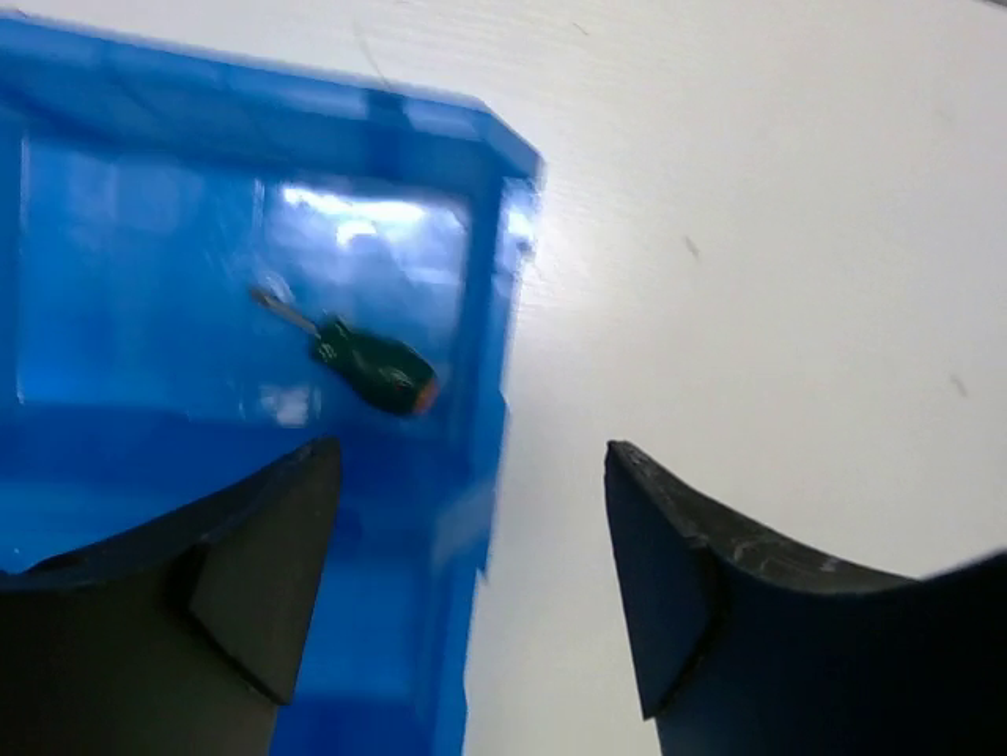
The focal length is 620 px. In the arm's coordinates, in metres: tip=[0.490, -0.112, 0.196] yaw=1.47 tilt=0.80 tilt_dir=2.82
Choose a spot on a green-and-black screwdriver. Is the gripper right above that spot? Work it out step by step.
Green-and-black screwdriver: pixel (389, 377)
Where the gripper would land: (411, 384)
Gap right in the image ≈ -0.010 m
Gap up in the image ≈ 0.004 m
Image right, in the arm's axes = (cos(yaw), sin(yaw)) = (cos(1.47), sin(1.47)) = (0.101, 0.995)
Image up, in the arm's axes = (-sin(yaw), cos(yaw)) = (-0.995, 0.101)
Move = gap right * image right + gap up * image up = -0.010 * (0.101, 0.995) + 0.004 * (-0.995, 0.101) = (-0.005, -0.010) m
Goal = tip + move = (0.490, -0.112) + (-0.005, -0.010) = (0.485, -0.122) m
Length of the move = sqrt((-0.005)^2 + (-0.010)^2) = 0.011 m
Lined up (within 0.02 m)? 0.011 < 0.02, so yes
